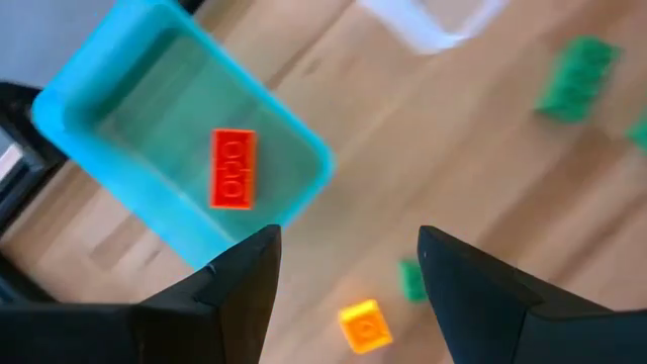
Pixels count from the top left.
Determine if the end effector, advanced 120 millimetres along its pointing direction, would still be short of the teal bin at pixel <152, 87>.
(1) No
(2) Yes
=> (2)
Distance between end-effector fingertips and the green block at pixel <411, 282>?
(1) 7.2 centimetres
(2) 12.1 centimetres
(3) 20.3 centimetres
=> (3)
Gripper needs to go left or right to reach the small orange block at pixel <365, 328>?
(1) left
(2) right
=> (2)
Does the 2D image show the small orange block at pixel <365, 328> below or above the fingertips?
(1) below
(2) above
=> (1)
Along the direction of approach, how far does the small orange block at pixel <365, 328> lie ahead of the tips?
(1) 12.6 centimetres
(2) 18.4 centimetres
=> (1)
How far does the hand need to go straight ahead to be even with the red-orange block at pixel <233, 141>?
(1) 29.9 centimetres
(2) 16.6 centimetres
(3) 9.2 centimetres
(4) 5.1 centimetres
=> (2)
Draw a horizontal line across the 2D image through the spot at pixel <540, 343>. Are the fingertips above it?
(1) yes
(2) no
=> (1)
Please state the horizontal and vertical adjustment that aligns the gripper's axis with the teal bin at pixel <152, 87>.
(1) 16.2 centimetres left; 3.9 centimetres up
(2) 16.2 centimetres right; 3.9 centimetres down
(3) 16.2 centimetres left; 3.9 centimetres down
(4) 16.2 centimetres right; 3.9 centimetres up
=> (1)
